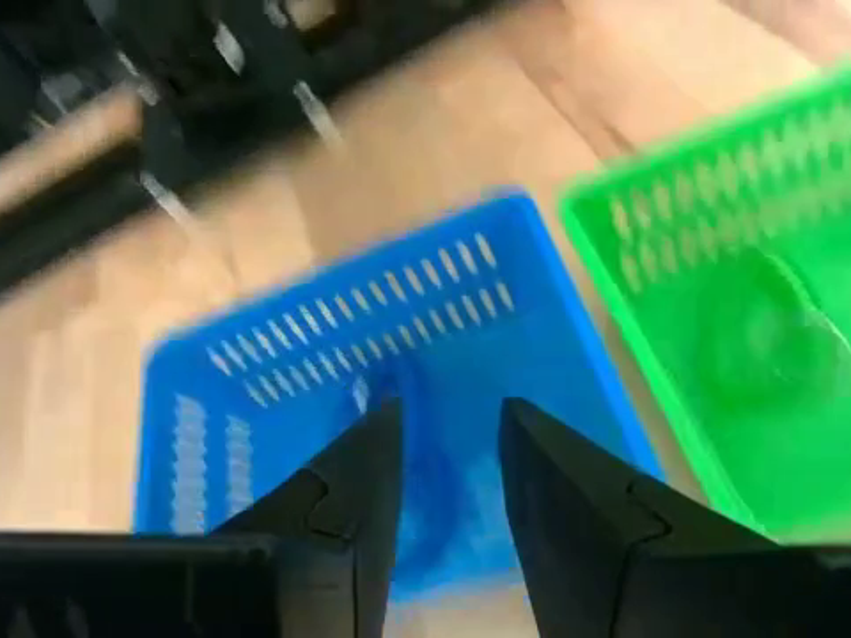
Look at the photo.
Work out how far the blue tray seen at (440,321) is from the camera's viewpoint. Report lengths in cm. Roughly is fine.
roughly 22 cm
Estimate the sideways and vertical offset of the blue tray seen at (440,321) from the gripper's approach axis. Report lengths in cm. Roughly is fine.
right by 1 cm, down by 2 cm
